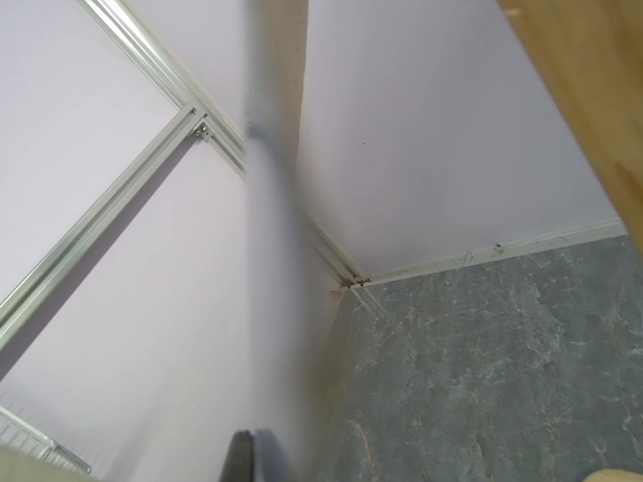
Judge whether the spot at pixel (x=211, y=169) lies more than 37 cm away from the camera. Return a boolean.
True
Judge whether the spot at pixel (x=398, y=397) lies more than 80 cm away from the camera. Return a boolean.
False
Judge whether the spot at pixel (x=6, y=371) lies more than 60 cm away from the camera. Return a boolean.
False
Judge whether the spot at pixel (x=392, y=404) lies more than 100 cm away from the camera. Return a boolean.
False
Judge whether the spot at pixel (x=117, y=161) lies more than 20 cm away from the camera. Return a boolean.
True
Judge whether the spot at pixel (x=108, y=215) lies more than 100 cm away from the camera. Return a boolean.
False
